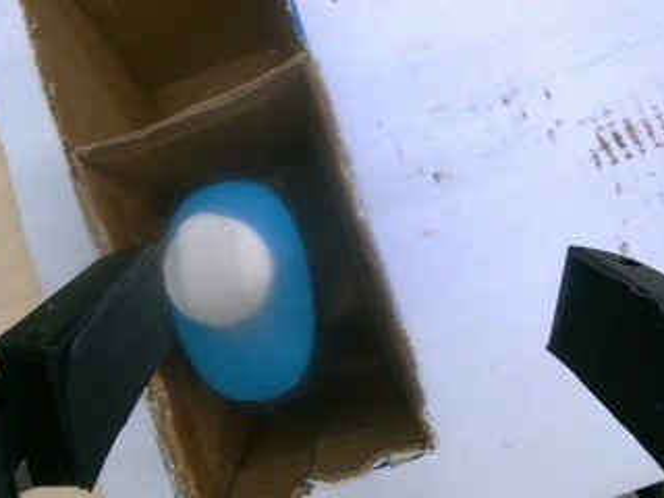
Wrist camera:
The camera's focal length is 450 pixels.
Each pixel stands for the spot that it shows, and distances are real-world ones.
The distance from pixel (241, 316) to pixel (206, 148) is 9.7 cm.
The depth of pixel (241, 316) is 13.8 cm.
Pixel (453, 463) is at a depth of 32.0 cm.
Measured from the camera, pixel (484, 297) is 32.6 cm away.
In the real scene, pixel (484, 297) and pixel (94, 191) are separated by 26.1 cm, point to point.
From the viewpoint of this photo, pixel (148, 92) is 30.8 cm away.
Pixel (148, 92) and pixel (584, 150) are 31.4 cm apart.
Pixel (584, 150) lies at roughly 33.2 cm from the camera.
